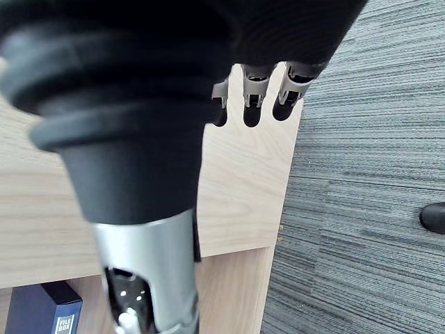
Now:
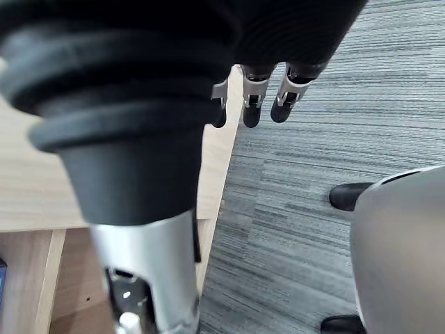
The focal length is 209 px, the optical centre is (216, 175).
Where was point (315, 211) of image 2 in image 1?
[401, 239]
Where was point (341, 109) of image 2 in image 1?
[422, 122]
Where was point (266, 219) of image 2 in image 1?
[337, 248]
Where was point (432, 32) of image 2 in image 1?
out of view
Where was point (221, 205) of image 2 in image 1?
[279, 231]
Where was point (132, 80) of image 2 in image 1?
on the gripper
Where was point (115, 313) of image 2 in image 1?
on the gripper
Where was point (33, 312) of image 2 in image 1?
out of view
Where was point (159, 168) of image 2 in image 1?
on the gripper
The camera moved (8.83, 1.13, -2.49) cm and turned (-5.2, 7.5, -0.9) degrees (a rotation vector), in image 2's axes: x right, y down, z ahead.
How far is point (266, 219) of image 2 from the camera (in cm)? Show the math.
Same point in image 1: (337, 248)
Lens distortion: small
With the camera's turn undone = (337, 248) rotated by (5.2, -7.5, 0.9) degrees = (299, 225)
Shift in x = 299 - 266 = 33 px
Pixels from centre = 299 - 216 = 83 px
Depth = (focal length × move right - pixels from centre × move ahead) / shift = (209 × 8.83 - 83 × (-2.49)) / 33 = (1845.47 - (-206.67)) / 33 = 2052.14 / 33 = 62.2 cm
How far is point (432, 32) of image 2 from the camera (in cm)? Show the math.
Same point in image 1: out of view, so can't triangulate
Estimated depth ≈ 46.9 cm
